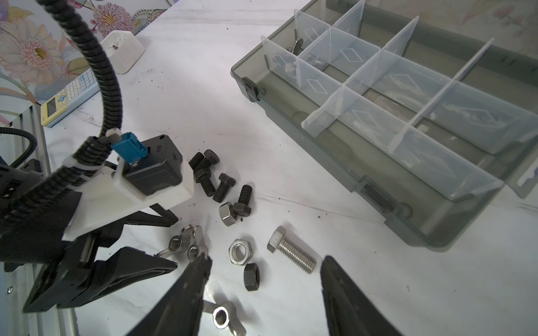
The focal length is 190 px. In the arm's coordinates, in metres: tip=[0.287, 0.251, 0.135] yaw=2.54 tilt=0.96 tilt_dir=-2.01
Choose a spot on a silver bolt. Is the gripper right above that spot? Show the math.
Silver bolt: at (292, 252)
Where the gripper would land: (287, 263)
Error right in the picture ≈ 0.008 m
Error up in the picture ≈ 0.009 m
Picture right, in the arm's axes = (cos(yaw), sin(yaw)) = (cos(2.54), sin(2.54)) = (-0.824, 0.566)
Picture up, in the arm's axes = (-sin(yaw), cos(yaw)) = (-0.566, -0.824)
Move = error right × picture right + error up × picture up = 0.008 × (-0.824, 0.566) + 0.009 × (-0.566, -0.824) = (-0.012, -0.003) m
Goal = tip + move = (0.287, 0.251) + (-0.012, -0.003) = (0.275, 0.248) m
Length of the move = √((-0.012)² + (-0.003)²) = 0.012 m
Lined up (within 0.02 m)? 0.012 < 0.02, so yes
